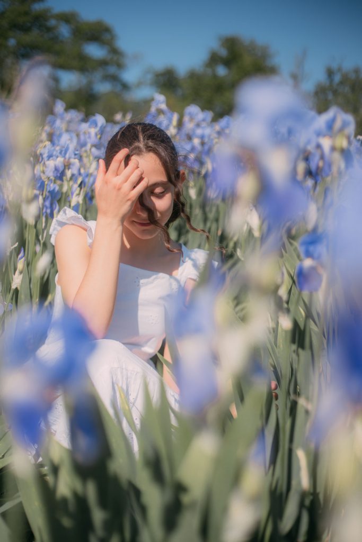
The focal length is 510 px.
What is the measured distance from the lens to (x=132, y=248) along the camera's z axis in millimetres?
1494

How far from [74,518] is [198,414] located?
0.59 feet

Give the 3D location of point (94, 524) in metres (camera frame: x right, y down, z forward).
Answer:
(-0.09, 0.26, 0.53)

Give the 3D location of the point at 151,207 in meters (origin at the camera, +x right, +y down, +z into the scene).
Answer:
(-0.07, -0.16, 1.25)

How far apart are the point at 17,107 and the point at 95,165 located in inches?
60.9

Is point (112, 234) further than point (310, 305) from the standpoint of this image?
Yes

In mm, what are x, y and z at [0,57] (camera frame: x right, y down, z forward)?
(-6692, -7922, 19000)

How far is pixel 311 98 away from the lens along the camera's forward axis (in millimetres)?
845

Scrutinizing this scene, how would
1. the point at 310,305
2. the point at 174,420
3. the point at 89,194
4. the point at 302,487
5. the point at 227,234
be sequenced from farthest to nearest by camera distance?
the point at 89,194
the point at 227,234
the point at 174,420
the point at 310,305
the point at 302,487

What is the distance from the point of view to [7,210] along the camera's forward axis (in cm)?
127

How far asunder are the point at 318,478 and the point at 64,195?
2.10m

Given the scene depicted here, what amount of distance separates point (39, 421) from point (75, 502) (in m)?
0.13

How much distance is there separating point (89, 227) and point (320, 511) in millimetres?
992

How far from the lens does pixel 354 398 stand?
16.2 inches

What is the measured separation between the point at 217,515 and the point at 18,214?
1521 mm

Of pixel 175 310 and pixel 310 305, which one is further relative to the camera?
pixel 310 305

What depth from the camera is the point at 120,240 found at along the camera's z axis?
1.09 m

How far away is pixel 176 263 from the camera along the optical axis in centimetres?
160

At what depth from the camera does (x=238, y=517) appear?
0.48m

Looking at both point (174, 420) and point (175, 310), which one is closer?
point (175, 310)

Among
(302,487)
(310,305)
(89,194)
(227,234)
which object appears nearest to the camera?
(302,487)

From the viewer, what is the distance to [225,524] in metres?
0.49

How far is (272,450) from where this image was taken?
69cm
